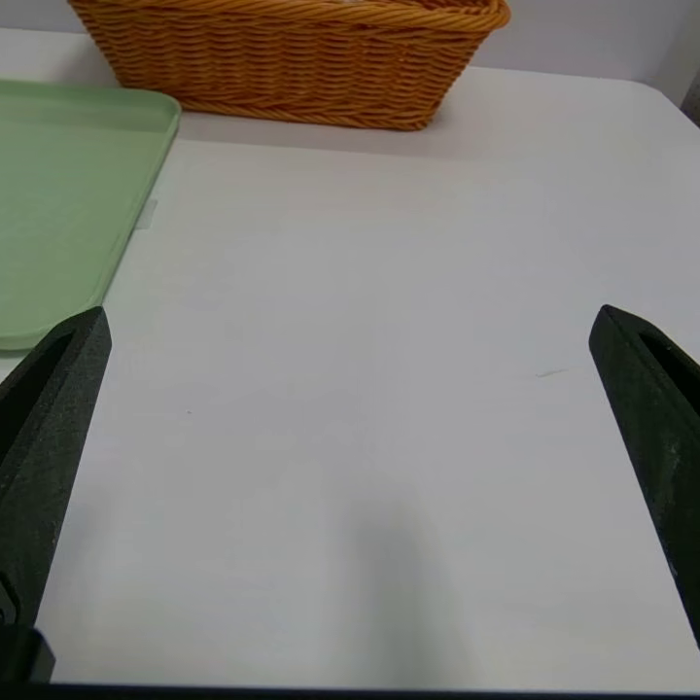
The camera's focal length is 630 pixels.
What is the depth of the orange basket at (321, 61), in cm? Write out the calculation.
True span: about 23.8 cm
Edges: (111, 65), (466, 65)
Span in pixels = 466 - 111 = 355 px
Depth = focal length * true span / span in pixels = 630 * 23.8 / 355 = 42.2 cm
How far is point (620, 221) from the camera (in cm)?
38.0
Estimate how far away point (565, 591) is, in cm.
20.0
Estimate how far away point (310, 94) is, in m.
0.432
